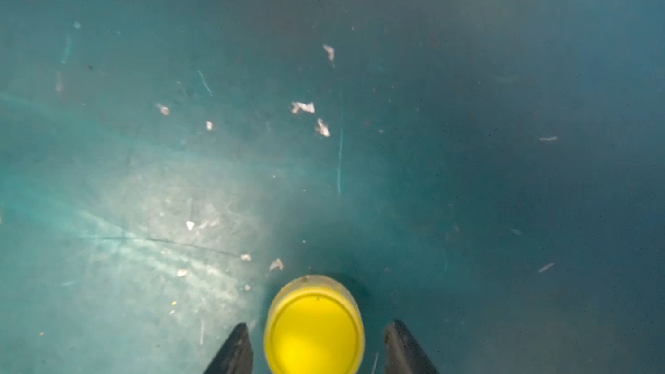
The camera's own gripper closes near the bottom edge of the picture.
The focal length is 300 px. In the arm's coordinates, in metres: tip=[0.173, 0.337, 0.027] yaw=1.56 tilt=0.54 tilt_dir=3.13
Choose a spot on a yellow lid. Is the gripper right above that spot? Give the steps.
Yellow lid: pixel (313, 336)
Spot straight below the gripper: (314, 345)
Offset right in the image ≈ 0.000 m
Offset up in the image ≈ 0.002 m
Image right, in the arm's axes = (cos(yaw), sin(yaw)) = (cos(1.56), sin(1.56)) = (0.011, 1.000)
Image up, in the arm's axes = (-sin(yaw), cos(yaw)) = (-1.000, 0.011)
Move = offset right × image right + offset up × image up = 0.000 × (0.011, 1.000) + 0.002 × (-1.000, 0.011) = (-0.002, 0.000) m
New position = tip + move = (0.173, 0.337) + (-0.002, 0.000) = (0.171, 0.337) m
Distance to move = √((-0.002)² + 0.000²) = 0.002 m
Lined up (within 0.02 m)? 0.002 < 0.02, so yes
